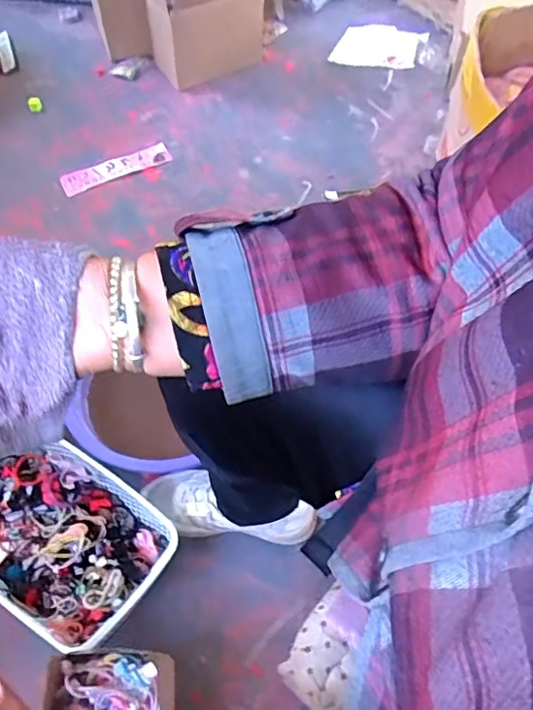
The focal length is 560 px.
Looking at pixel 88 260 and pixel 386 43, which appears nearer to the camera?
pixel 88 260

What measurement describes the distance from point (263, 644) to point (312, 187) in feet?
2.842

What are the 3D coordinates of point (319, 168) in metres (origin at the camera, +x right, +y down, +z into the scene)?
(0.103, -0.374, 1.201)

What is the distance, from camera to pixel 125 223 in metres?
1.088

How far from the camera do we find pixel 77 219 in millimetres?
1115

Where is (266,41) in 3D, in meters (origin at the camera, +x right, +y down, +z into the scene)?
(-0.009, -0.758, 1.457)

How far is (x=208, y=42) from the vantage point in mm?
1325

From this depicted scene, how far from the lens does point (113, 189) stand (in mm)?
1168

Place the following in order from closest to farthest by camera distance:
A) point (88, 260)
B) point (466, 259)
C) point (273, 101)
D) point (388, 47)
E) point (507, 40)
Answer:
point (466, 259) → point (88, 260) → point (507, 40) → point (273, 101) → point (388, 47)

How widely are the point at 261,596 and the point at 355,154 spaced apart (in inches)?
35.73

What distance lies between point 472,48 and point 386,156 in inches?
9.83

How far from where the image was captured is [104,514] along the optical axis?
2.373 feet

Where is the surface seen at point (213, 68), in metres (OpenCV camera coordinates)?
(-0.136, -0.675, 1.403)

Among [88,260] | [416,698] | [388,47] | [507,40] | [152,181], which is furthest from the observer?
[388,47]

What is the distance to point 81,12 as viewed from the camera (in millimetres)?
1590

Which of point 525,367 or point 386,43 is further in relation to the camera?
point 386,43

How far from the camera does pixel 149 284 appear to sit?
0.305 meters

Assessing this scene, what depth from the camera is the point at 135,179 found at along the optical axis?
118.4 centimetres

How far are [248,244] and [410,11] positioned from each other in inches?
59.24

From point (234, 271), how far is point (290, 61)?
122.7 cm

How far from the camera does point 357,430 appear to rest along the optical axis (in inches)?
14.97

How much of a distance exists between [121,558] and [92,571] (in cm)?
4.2

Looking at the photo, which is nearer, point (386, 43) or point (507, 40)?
point (507, 40)
